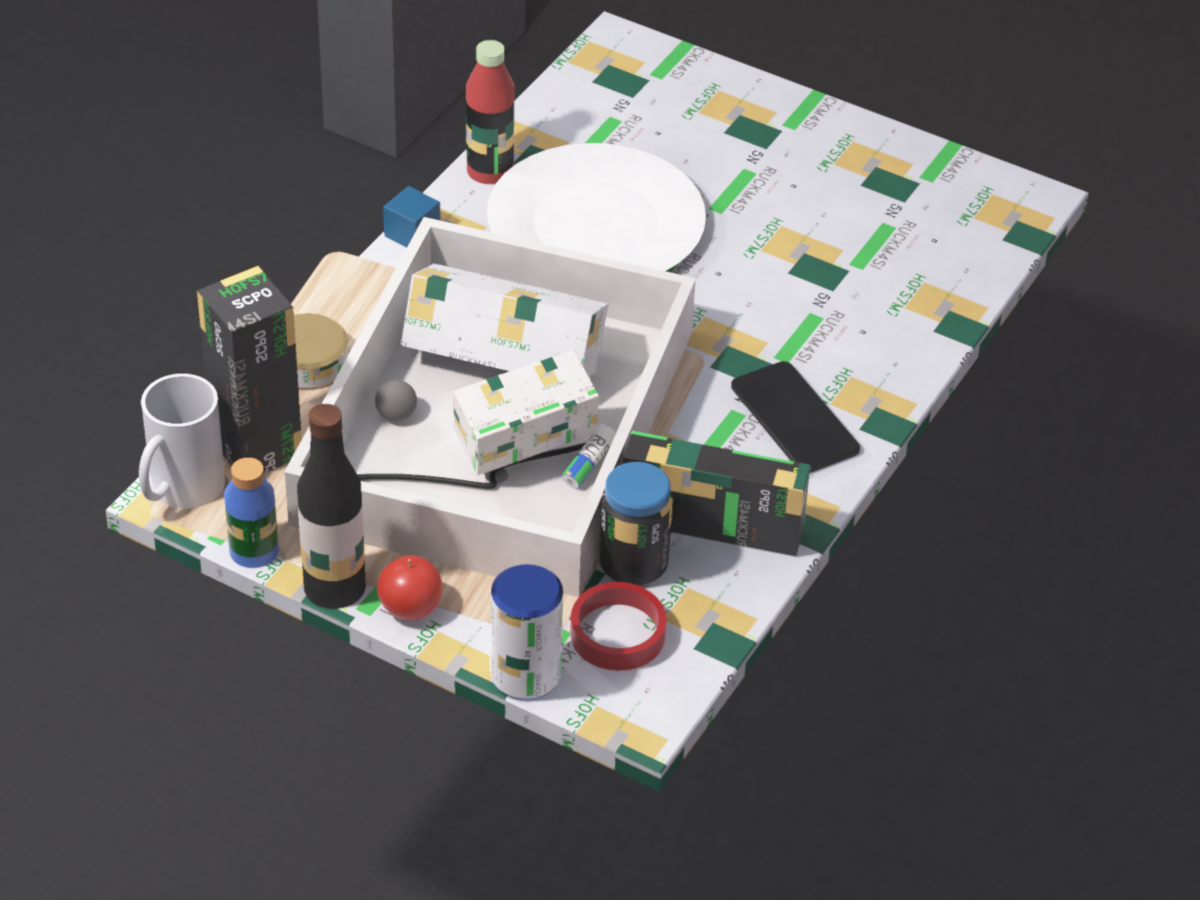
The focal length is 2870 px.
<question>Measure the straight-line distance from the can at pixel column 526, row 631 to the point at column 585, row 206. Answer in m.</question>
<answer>~0.72 m</answer>
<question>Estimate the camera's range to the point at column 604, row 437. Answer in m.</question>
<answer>Somewhere near 2.88 m.</answer>
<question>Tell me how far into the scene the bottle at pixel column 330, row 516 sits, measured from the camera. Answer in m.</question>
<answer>2.66 m or so.</answer>
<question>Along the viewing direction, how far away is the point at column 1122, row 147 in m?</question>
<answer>I'd estimate 4.52 m.</answer>
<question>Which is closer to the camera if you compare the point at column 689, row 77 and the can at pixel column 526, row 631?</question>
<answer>The can at pixel column 526, row 631 sits closer.</answer>
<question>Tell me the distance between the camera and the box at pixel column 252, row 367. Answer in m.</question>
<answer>2.77 m or so.</answer>
